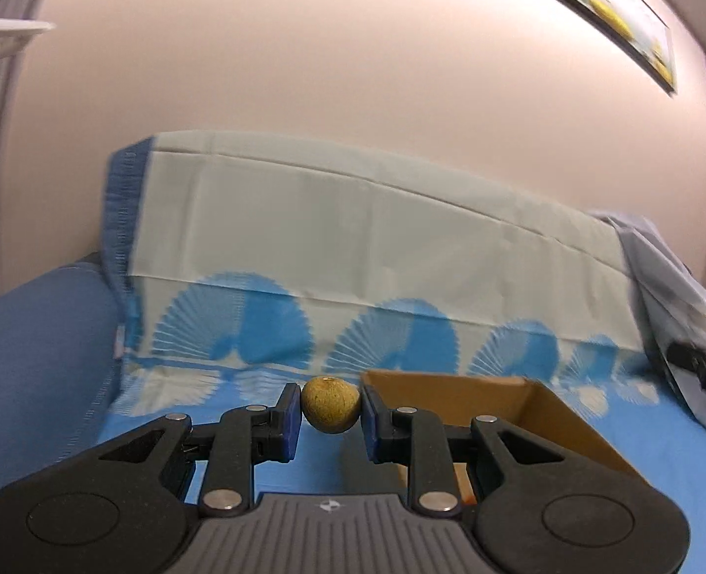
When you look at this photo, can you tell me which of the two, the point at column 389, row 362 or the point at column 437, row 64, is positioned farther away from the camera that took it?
The point at column 437, row 64.
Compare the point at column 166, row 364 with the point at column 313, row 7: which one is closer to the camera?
The point at column 166, row 364.
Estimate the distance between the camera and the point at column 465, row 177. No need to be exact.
708 mm.
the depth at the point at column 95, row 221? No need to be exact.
665 mm.
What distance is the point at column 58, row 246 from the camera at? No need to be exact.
650 mm.
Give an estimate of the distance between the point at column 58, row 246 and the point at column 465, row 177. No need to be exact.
924 mm.
